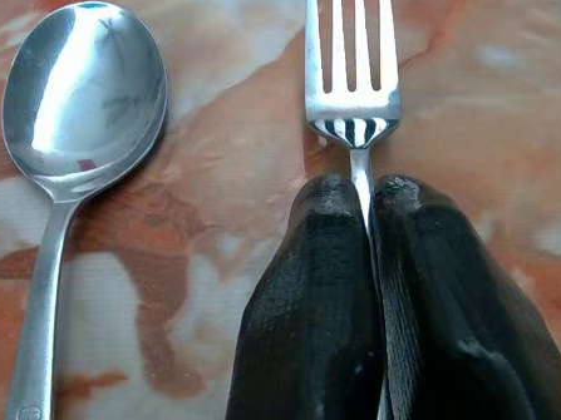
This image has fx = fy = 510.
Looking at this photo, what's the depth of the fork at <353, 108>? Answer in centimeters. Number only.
13.5

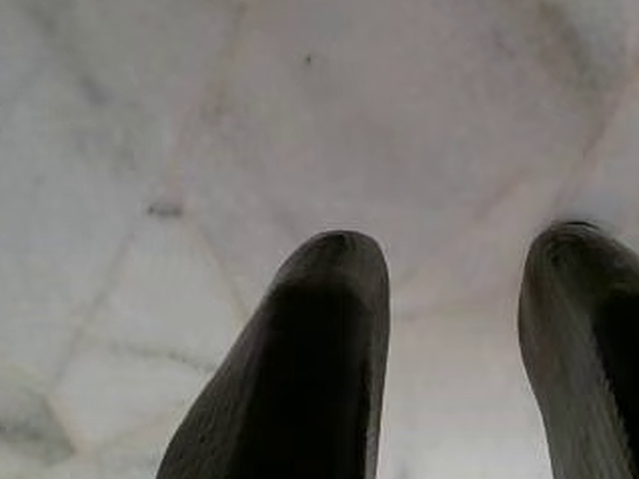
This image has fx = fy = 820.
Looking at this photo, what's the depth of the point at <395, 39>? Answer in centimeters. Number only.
68.7

